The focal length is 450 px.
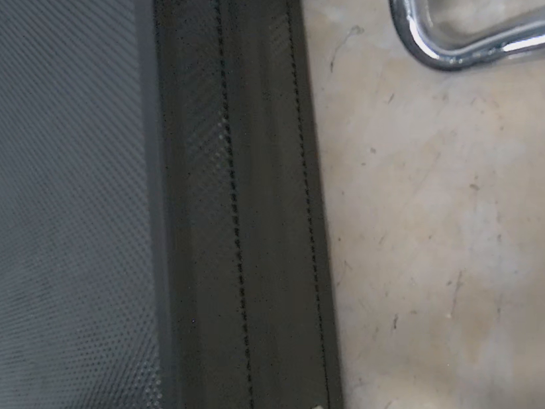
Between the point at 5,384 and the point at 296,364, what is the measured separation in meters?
0.108

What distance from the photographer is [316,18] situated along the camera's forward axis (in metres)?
0.166

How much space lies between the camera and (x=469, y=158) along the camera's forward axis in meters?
0.120

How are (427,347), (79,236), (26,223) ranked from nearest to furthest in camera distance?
(427,347) < (79,236) < (26,223)

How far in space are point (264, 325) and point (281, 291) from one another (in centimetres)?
1.2

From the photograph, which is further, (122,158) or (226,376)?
(122,158)

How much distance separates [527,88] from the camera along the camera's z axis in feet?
0.363

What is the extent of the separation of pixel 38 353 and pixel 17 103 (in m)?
0.084

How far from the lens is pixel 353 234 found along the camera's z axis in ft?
0.473

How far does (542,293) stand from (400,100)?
68 mm

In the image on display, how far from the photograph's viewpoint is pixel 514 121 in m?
0.112

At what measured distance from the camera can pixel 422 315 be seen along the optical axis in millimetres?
123

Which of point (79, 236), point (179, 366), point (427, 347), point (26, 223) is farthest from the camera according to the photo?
point (26, 223)

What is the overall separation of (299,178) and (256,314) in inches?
1.83

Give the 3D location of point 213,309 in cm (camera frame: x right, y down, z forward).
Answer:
(-1.3, 2.4, 11.1)

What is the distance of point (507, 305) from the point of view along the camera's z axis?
107 millimetres

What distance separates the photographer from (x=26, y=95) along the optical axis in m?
0.179

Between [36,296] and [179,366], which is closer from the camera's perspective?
[179,366]

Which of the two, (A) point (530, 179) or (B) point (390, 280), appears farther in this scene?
(B) point (390, 280)

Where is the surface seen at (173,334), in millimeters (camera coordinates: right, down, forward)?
(-21, 27, 102)

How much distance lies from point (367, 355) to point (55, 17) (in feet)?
0.469

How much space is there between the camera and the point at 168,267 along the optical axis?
106mm

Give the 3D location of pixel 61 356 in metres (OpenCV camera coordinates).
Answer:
(-0.060, 0.043, 0.142)
